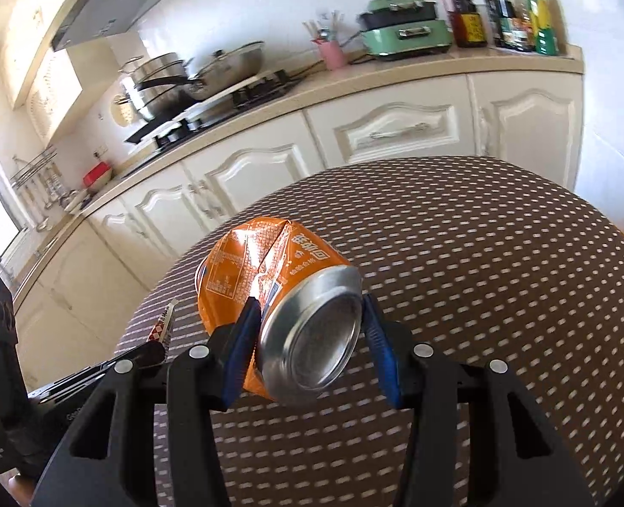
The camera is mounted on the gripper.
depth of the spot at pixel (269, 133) The spot at pixel (269, 133) sits about 59.5 centimeters away.
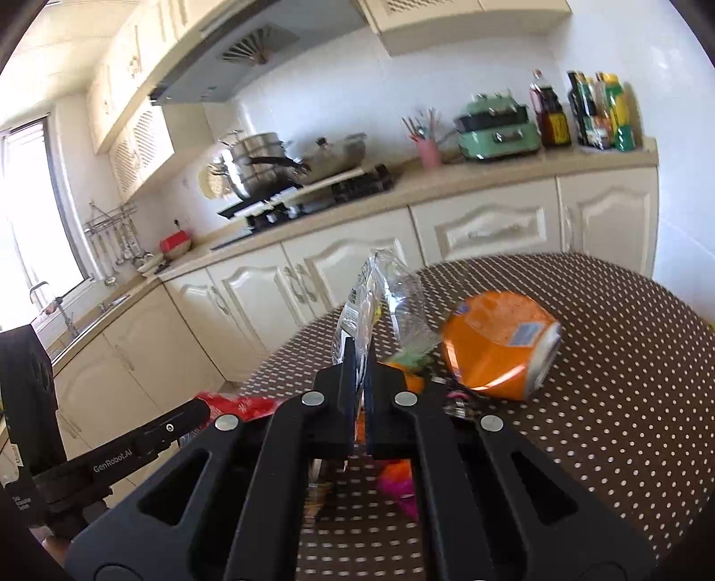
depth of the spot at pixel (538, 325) The spot at pixel (538, 325) sits about 16.8 centimeters away.
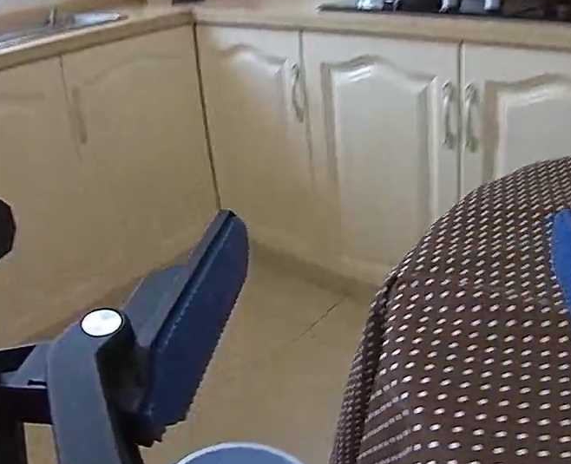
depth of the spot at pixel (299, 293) The spot at pixel (299, 293) sits about 155.0 centimeters away.
